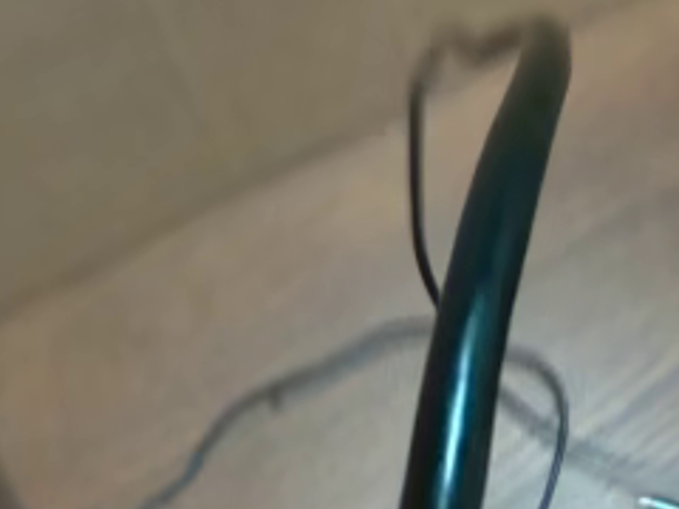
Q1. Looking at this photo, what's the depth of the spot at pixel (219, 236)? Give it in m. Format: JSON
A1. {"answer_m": 0.665}

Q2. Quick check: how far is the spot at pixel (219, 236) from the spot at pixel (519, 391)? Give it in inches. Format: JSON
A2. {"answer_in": 9.5}

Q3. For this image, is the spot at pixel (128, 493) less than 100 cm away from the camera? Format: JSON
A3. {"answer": true}

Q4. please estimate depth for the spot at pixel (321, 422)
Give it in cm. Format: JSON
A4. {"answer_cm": 58.4}

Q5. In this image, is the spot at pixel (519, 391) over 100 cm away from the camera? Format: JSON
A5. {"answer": false}

